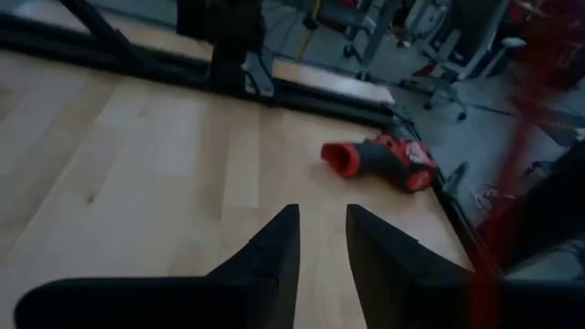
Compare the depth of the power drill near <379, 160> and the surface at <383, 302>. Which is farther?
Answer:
The power drill near <379, 160>
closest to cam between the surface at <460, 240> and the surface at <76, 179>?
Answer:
The surface at <76, 179>
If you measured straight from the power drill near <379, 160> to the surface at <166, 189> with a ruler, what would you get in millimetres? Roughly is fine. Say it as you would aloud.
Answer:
Two hundred ninety-five millimetres
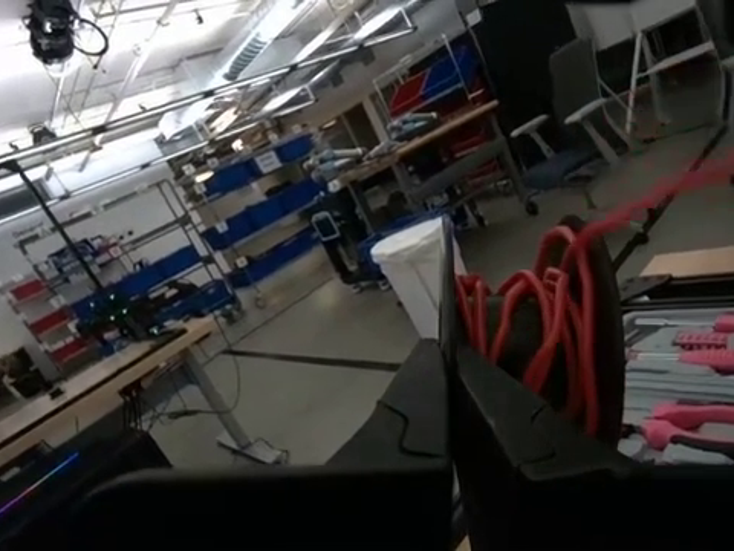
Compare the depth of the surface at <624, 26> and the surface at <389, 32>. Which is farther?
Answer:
The surface at <389, 32>
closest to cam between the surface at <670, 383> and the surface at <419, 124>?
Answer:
The surface at <670, 383>
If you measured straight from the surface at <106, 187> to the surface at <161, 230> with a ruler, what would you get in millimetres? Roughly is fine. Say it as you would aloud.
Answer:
Six hundred seventy-four millimetres
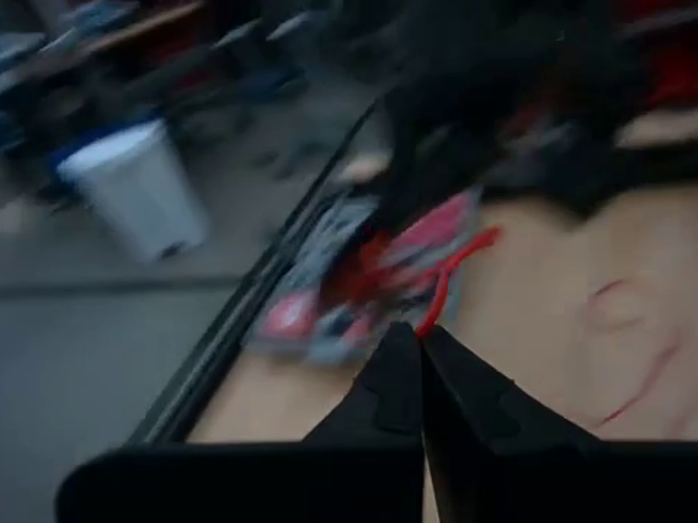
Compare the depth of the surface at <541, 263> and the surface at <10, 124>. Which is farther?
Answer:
The surface at <10, 124>
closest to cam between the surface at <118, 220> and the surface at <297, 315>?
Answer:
The surface at <297, 315>
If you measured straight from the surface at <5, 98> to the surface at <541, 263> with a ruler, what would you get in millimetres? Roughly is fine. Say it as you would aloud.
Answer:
Three thousand seven hundred eighty-eight millimetres
